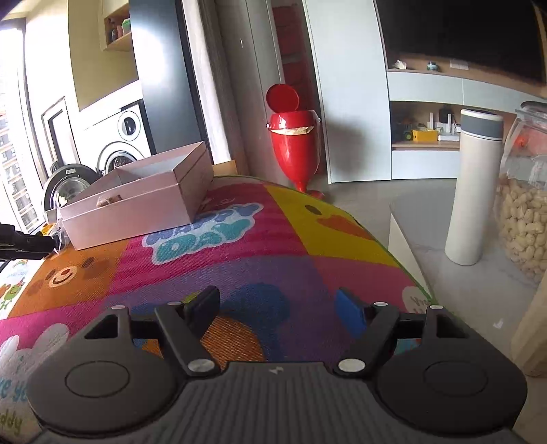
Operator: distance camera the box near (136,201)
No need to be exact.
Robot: It's about 26 centimeters away.
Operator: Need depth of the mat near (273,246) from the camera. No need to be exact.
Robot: Somewhere near 21 centimeters.
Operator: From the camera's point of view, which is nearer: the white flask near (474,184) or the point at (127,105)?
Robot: Should be the white flask near (474,184).
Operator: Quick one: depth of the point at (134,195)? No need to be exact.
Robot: It's 25 centimeters away.
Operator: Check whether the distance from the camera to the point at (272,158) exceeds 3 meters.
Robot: no
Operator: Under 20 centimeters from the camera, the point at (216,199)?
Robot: no
